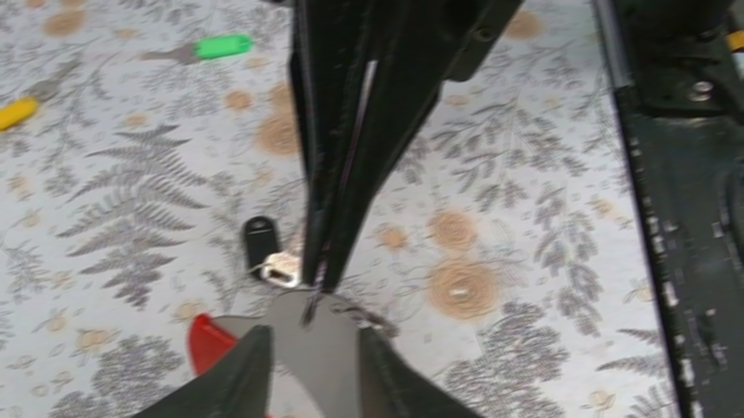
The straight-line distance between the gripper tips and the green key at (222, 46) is 35.4cm.
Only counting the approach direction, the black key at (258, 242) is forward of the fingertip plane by 14.0cm.
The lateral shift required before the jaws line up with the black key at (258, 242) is 3.7cm left.
